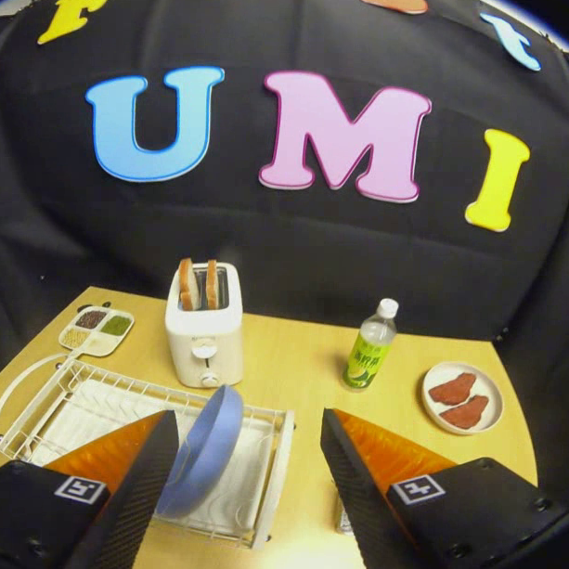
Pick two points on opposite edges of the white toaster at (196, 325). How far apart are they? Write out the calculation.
True size ≈ 11.6 cm
Edge pixels: (166, 325), (241, 325)
Apparent size = 241 - 166 = 75 px
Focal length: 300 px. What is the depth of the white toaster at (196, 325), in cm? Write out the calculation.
Distance = focal length × true size / apparent size = 300 × 11.6 / 75 = 46.4 cm
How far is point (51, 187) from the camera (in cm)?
65.4
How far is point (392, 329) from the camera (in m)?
0.467
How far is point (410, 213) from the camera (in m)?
0.629
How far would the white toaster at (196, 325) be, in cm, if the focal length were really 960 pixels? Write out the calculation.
Distance = focal length × true size / apparent size = 960 × 11.6 / 75 = 148.5 cm
